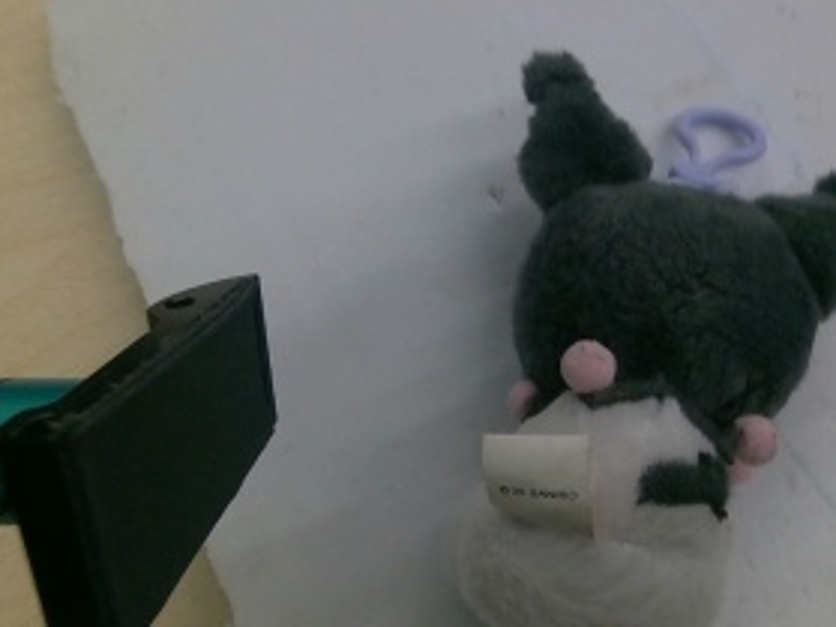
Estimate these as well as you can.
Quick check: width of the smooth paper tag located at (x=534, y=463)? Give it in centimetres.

1.7 cm.

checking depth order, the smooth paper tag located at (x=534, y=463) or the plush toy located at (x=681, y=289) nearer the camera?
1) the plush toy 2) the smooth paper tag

2) the smooth paper tag

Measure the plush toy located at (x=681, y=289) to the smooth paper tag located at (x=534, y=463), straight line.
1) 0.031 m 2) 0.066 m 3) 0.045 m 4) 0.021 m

3) 0.045 m

